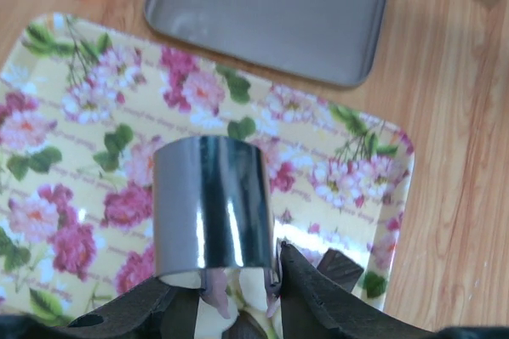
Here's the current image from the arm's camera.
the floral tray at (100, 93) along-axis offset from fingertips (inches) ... 6.0
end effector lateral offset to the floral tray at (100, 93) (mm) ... 104 left
